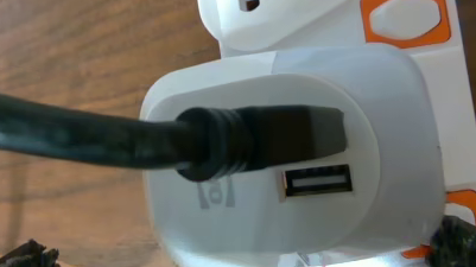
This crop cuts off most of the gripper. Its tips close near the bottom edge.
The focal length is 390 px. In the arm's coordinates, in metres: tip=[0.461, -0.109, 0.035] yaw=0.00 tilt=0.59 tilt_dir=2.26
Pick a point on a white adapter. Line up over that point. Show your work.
White adapter: pixel (342, 208)
Spot straight below the gripper: (225, 266)
Offset right in the picture ≈ 0.029 m
Offset up in the picture ≈ 0.019 m
Picture right, in the arm's axes = (cos(yaw), sin(yaw)) = (cos(0.00), sin(0.00)) = (1.000, 0.000)
Picture up, in the arm's axes = (-sin(yaw), cos(yaw)) = (0.000, 1.000)
Move = offset right × picture right + offset up × picture up = 0.029 × (1.000, 0.000) + 0.019 × (0.000, 1.000) = (0.029, 0.019) m
Target = tip + move = (0.461, -0.109) + (0.029, 0.019) = (0.490, -0.090) m
Length of the move = √(0.029² + 0.019²) = 0.035 m
Already lined up (within 0.02 m)? 0.035 ≥ 0.02, so no
